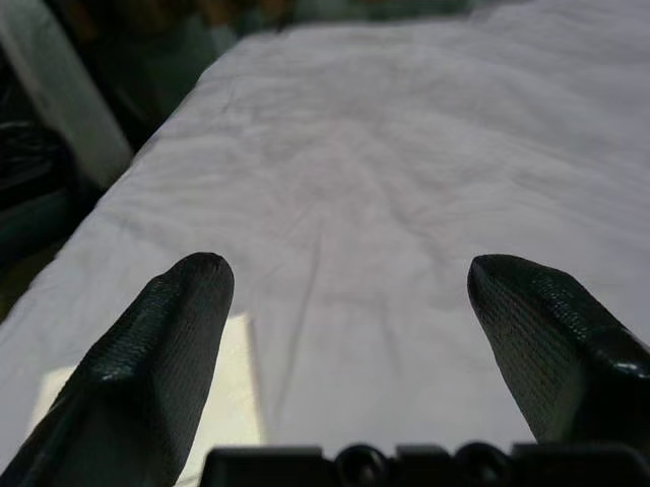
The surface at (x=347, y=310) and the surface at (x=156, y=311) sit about 12.0 inches from each other.
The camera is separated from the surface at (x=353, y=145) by 21.6 inches.
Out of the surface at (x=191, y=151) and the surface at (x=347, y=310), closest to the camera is the surface at (x=347, y=310).
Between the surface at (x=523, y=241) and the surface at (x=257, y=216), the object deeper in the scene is the surface at (x=257, y=216).
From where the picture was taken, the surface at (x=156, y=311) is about 2.7 inches away.
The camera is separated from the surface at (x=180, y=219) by 20.2 inches.
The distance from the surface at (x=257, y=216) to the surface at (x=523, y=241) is 11.2 inches.
